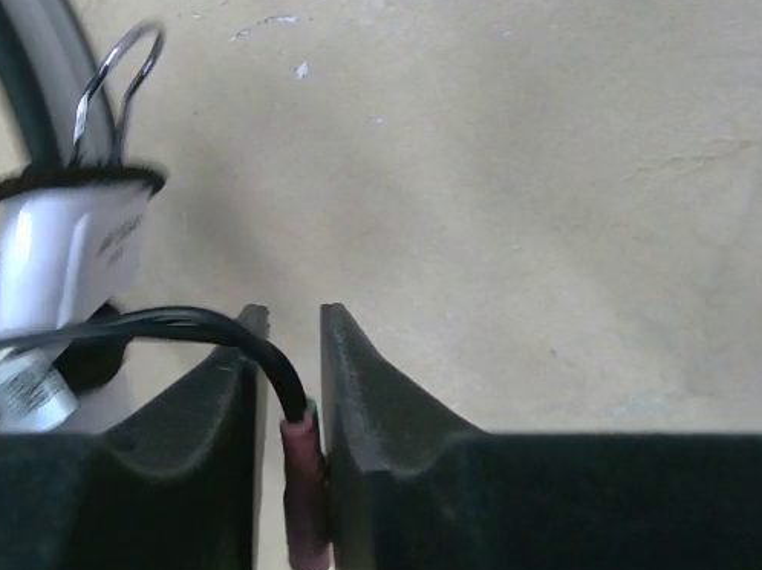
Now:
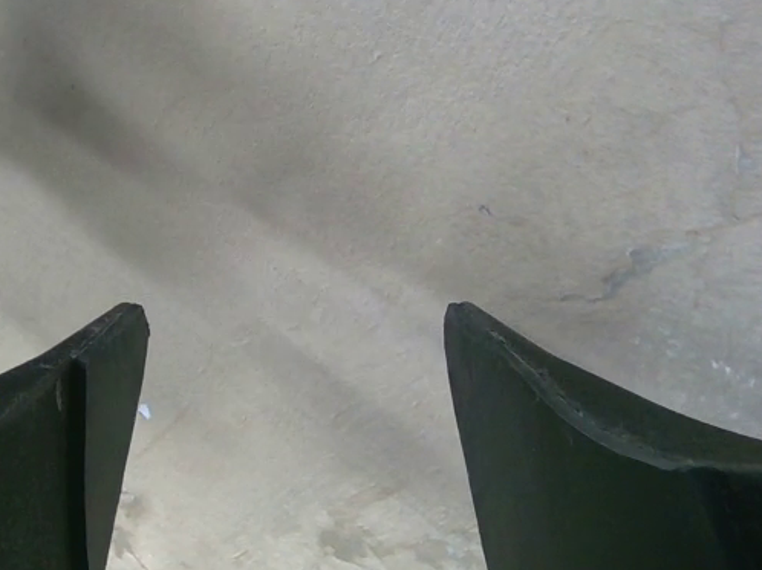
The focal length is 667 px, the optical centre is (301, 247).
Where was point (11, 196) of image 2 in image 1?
[202, 253]
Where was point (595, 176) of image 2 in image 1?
[624, 350]
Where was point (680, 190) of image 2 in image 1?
[667, 370]
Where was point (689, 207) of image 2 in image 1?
[670, 380]
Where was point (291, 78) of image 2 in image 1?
[454, 243]
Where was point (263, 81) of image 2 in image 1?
[435, 239]
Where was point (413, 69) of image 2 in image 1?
[535, 262]
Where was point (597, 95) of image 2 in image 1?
[636, 307]
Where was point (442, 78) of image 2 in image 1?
[551, 272]
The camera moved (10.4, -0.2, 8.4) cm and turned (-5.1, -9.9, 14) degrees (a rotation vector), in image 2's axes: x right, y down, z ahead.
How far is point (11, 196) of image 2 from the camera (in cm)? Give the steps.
Match in image 1: (202, 253)
Lens distortion: small
Without the rotation = (202, 253) rotated by (5.1, 9.9, -14) degrees = (314, 204)
Parallax in x = 314 - 11 = 303 px
Pixels from centre = 314 - 301 = 13 px
Depth = (focal length · move right - pixels from centre · move ahead) / parallax = (667 · 10.4 - 13 · 8.4) / 303 = (6936.8 - 109.2) / 303 = 6827.6 / 303 = 22.5 cm
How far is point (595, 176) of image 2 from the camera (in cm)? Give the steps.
Match in image 1: (624, 350)
Lens distortion: small
Without the rotation = (624, 350) rotated by (5.1, 9.9, -14) degrees = (788, 194)
Parallax in x = 788 - 595 = 193 px
Pixels from centre = 788 - 301 = 487 px
Depth = (focal length · move right - pixels from centre · move ahead) / parallax = (667 · 10.4 - 487 · 8.4) / 193 = (6936.8 - 4090.8) / 193 = 2846 / 193 = 14.7 cm
